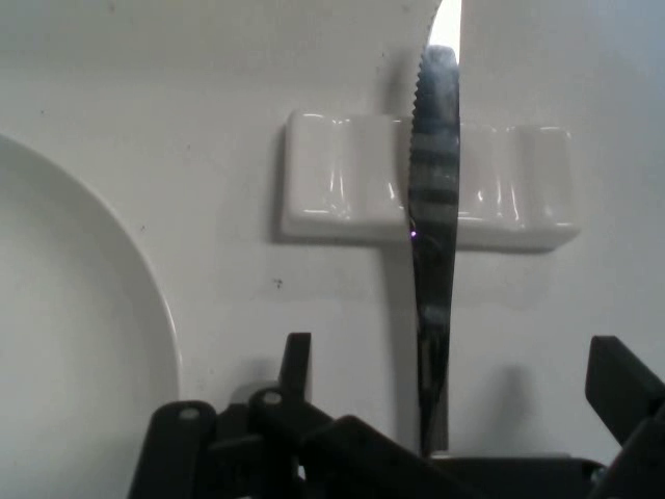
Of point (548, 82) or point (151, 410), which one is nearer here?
point (151, 410)

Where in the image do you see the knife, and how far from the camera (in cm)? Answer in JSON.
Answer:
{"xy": [435, 218], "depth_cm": 21.9}

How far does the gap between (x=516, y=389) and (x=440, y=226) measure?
67mm

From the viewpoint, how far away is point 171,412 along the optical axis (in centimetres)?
12.2

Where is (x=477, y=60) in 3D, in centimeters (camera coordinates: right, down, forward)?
(5.8, -7.5, 25.4)

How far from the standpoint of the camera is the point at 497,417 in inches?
8.99

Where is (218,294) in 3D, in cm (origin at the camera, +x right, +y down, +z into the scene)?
(-4.1, 1.7, 22.6)

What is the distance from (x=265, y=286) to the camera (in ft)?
0.750

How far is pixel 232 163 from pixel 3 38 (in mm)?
96

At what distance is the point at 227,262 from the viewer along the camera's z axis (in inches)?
9.01

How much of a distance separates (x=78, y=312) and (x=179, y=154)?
2.63 inches

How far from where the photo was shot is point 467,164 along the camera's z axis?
226 millimetres

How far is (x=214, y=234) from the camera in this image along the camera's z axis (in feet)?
0.756

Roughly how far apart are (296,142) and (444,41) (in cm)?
6.4

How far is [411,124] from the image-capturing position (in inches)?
9.05

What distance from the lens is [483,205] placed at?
22.3cm

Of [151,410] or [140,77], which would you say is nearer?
[151,410]
